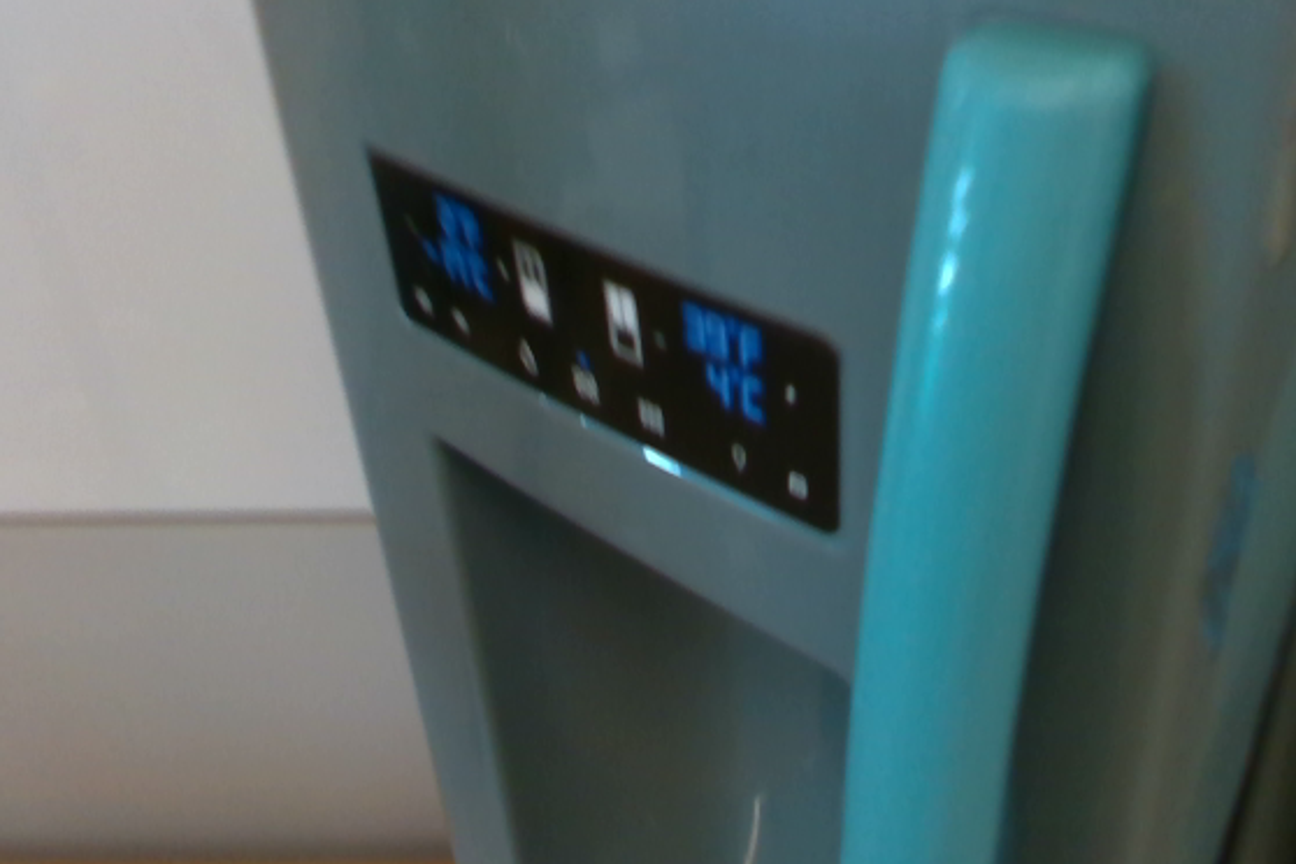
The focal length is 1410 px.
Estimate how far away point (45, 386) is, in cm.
55.6
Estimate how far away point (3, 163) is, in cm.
51.2
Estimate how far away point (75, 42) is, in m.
0.488
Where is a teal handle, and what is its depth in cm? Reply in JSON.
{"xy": [1039, 103], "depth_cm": 13.5}
